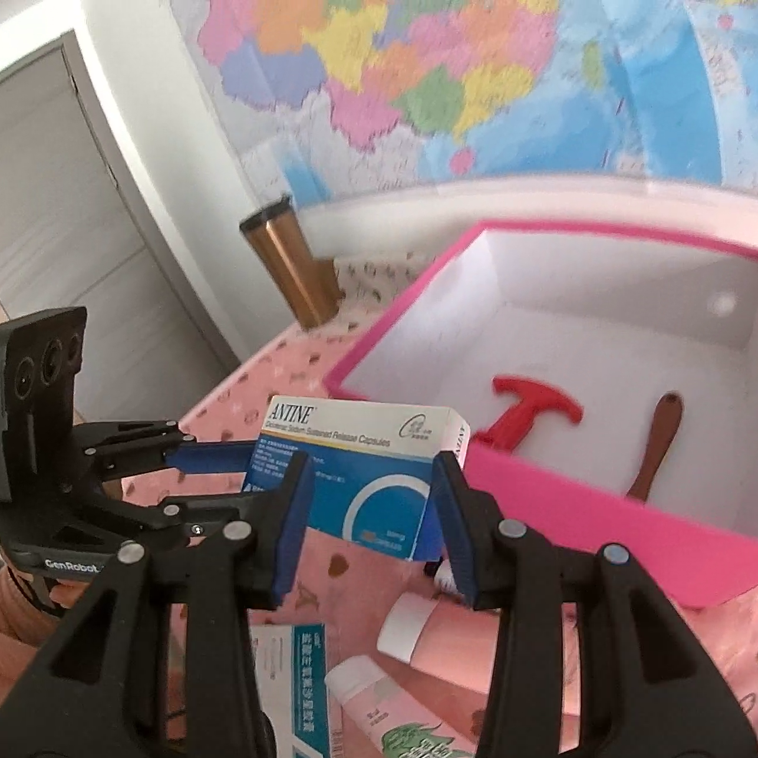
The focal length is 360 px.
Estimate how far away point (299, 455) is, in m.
0.11
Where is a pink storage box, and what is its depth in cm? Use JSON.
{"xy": [619, 315], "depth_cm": 29.3}
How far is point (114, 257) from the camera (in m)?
1.07
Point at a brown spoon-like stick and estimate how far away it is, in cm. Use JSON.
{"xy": [668, 413], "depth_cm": 19.8}
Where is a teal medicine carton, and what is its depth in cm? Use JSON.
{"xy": [373, 453], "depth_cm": 14.0}
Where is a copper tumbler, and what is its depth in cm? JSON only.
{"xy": [307, 283], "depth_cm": 52.0}
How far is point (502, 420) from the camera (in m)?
0.27
